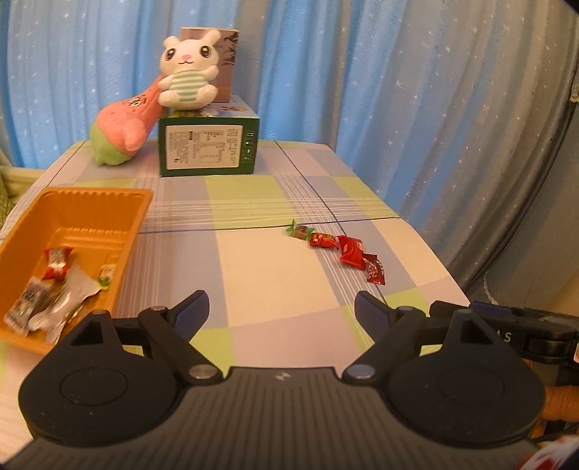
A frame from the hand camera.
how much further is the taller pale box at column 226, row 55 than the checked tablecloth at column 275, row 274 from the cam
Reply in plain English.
by 0.149 meters
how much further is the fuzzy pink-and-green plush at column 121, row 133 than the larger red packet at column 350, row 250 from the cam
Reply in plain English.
by 0.067 meters
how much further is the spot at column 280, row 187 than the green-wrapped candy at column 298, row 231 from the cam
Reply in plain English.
by 0.120 meters
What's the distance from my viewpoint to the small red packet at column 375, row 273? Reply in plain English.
0.393 meters or so.
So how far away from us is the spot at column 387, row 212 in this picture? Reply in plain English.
It's 0.562 meters away.
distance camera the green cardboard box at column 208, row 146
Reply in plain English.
It's about 0.518 meters away.
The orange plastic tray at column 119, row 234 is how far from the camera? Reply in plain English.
I'd estimate 0.371 meters.
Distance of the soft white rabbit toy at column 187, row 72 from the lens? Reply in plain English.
I'd say 0.446 meters.
